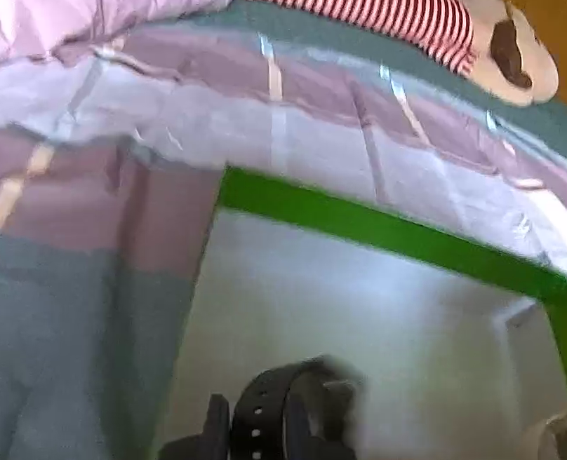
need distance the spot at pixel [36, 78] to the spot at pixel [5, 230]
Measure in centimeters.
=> 22.9 cm
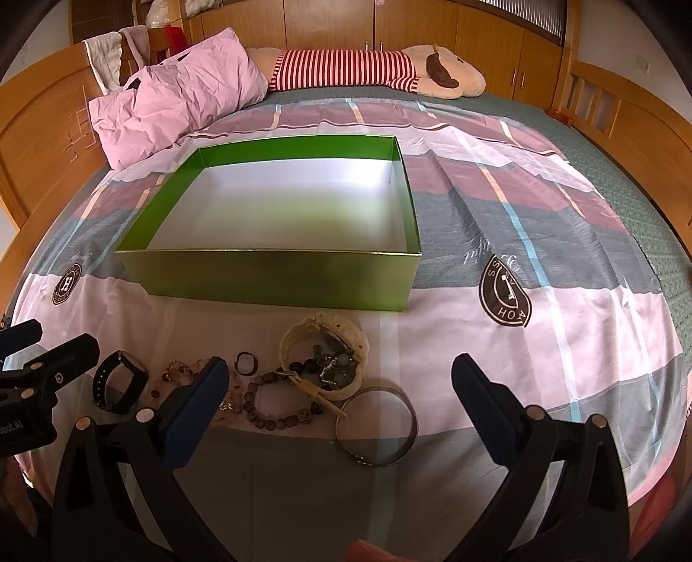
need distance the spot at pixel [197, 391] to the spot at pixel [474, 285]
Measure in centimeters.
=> 24.7 cm
